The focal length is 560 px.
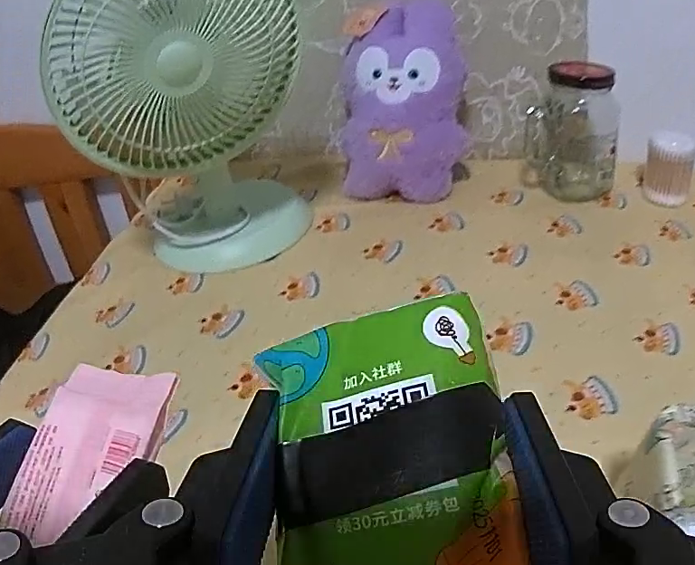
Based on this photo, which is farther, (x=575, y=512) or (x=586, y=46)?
(x=586, y=46)

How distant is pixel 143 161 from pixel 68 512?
36.4 centimetres

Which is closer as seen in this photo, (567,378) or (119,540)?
(119,540)

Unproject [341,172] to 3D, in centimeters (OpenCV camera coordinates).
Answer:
(-0.8, -13.4, 67.6)

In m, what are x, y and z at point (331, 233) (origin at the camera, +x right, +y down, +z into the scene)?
(-0.016, -0.050, 0.566)

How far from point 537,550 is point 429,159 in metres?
0.518

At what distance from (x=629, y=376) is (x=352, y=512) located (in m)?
0.322

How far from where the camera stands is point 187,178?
719 mm

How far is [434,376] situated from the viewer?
4.27 inches

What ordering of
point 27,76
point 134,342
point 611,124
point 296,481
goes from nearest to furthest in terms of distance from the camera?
point 296,481, point 134,342, point 611,124, point 27,76

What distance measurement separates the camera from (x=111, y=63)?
370 millimetres

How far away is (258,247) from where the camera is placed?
54.0cm

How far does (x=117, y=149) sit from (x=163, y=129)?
0.151 ft

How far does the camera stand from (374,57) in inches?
22.14

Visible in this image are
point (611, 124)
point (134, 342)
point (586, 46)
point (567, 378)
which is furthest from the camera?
point (586, 46)

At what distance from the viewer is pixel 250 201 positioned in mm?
599

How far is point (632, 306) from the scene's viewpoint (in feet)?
1.338

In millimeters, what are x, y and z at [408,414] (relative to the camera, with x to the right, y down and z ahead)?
(11, 25, 105)

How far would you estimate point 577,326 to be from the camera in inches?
15.78

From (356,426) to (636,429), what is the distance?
0.282 metres

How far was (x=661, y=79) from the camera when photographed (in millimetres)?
571

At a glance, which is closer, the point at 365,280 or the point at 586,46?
the point at 365,280

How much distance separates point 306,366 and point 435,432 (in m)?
0.032
